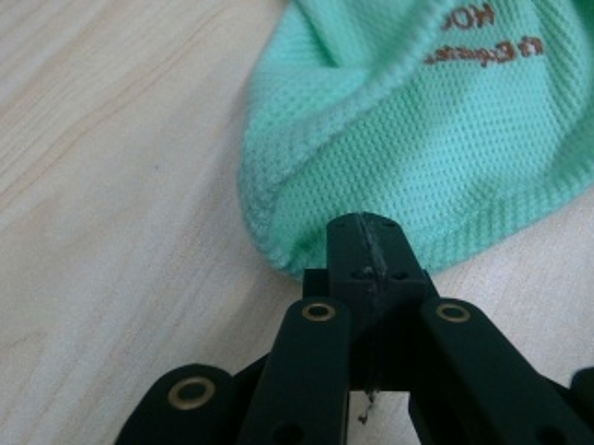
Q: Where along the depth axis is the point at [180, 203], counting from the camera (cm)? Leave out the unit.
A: 11.8
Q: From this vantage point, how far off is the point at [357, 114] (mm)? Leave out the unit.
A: 101
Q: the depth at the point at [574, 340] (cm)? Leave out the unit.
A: 10.8
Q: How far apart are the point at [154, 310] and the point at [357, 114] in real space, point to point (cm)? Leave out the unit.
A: 7.4
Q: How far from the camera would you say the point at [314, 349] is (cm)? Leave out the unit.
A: 6.0
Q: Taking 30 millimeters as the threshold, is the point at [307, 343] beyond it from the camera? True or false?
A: True
